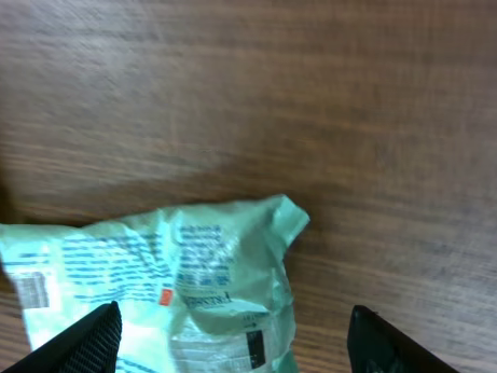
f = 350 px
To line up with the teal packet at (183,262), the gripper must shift left.
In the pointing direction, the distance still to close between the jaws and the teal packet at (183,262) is 21 millimetres.
